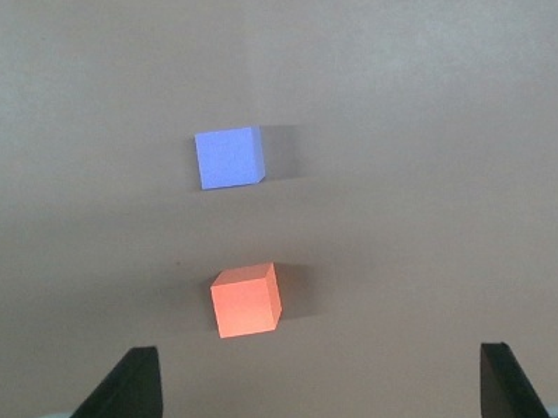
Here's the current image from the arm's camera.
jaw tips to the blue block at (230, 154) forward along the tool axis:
41.4 centimeters
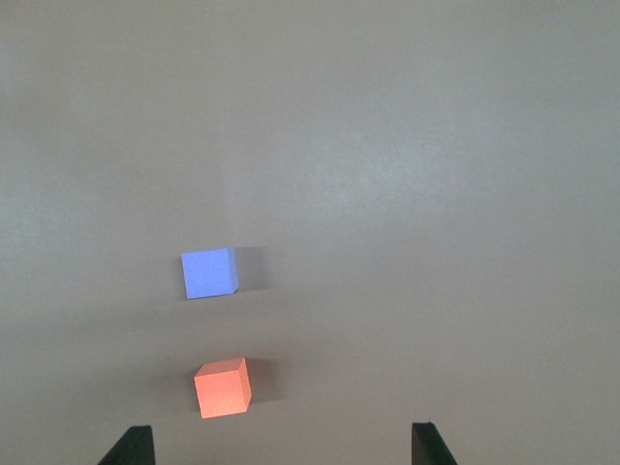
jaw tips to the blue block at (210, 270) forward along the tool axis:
41.3 centimeters
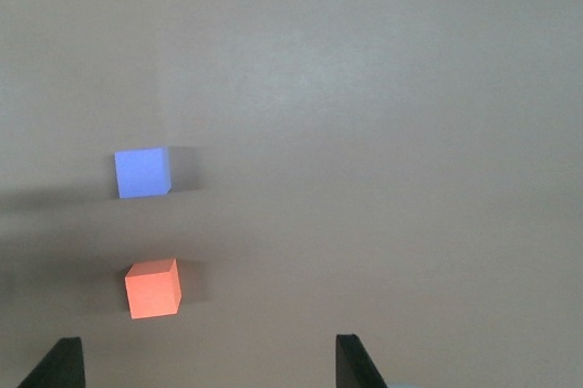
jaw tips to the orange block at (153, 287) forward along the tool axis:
40.1 centimeters
